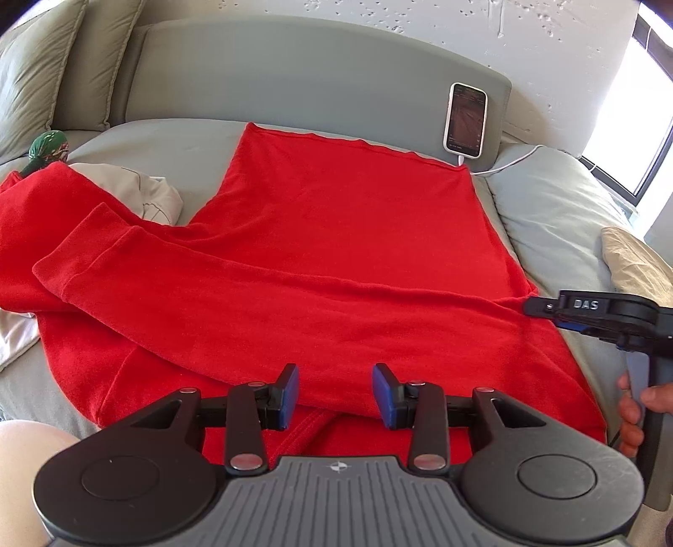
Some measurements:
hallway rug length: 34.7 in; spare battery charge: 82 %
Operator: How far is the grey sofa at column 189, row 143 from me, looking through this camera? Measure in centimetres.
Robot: about 41.8 cm
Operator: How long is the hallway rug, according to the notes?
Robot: The hallway rug is 34.7 in long.
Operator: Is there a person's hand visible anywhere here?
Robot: Yes, at the right edge.
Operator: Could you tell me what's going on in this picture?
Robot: A black two-jawed gripper points at a large red cloth spread over a grey sofa, with a phone propped up behind it and a hand holding a grip on the right.
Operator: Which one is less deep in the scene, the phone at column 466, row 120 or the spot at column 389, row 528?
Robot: the spot at column 389, row 528
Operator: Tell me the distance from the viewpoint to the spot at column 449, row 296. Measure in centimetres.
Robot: about 24.1 cm
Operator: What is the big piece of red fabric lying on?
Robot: A grey sofa
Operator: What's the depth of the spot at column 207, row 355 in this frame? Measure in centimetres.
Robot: about 16.6 cm
